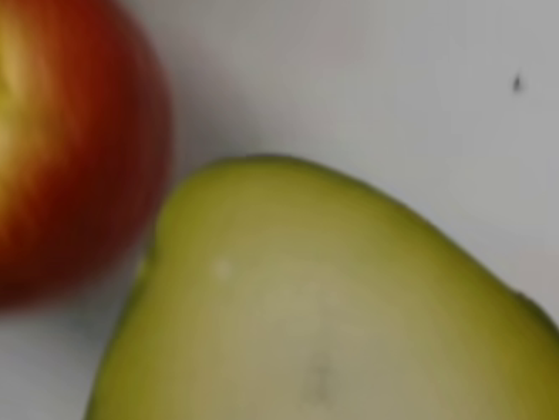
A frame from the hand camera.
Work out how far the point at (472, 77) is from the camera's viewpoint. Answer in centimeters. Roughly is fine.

24 cm from the camera.

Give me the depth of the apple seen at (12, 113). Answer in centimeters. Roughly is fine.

Maybe 16 cm.

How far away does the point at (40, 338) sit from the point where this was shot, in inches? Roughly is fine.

9 in from the camera.

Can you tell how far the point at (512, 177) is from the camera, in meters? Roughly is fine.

Around 0.24 m.

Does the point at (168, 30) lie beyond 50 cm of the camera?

No

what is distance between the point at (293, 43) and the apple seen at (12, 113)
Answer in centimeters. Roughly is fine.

Straight line: 9 cm.

